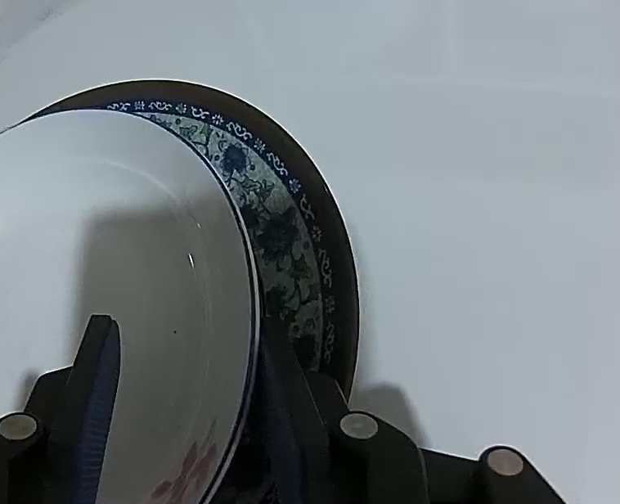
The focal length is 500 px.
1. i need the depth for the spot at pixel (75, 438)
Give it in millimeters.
73 mm
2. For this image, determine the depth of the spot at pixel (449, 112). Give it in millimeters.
178 mm
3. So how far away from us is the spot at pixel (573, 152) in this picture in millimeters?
161 mm
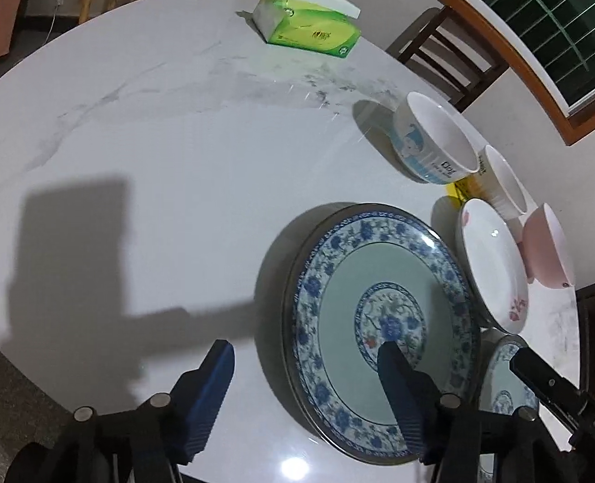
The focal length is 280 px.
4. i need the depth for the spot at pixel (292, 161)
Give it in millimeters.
231 mm
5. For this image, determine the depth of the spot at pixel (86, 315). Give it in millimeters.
124 mm
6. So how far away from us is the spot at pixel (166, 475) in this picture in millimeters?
42 mm
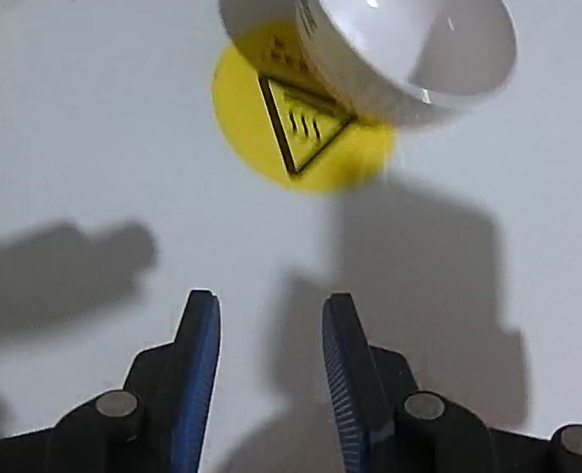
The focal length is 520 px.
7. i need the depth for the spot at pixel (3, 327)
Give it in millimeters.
181 mm
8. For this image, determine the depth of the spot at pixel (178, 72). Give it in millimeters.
234 mm
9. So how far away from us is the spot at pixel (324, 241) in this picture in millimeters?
236 mm
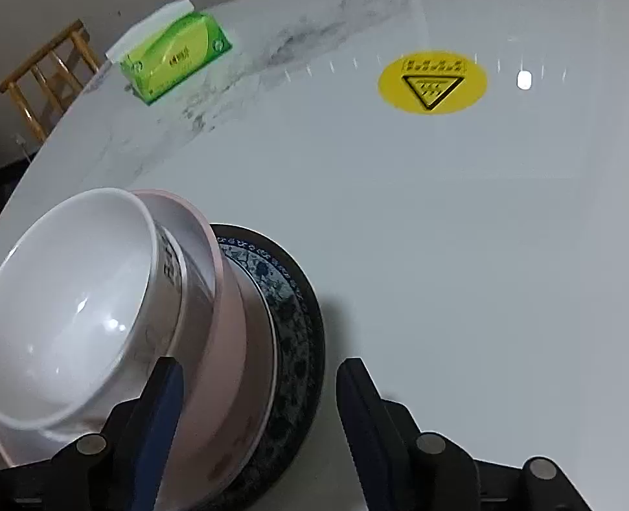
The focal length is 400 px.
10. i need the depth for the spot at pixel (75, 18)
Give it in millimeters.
1094 mm
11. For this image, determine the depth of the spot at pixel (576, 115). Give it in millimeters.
252 mm
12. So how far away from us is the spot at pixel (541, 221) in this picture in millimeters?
222 mm
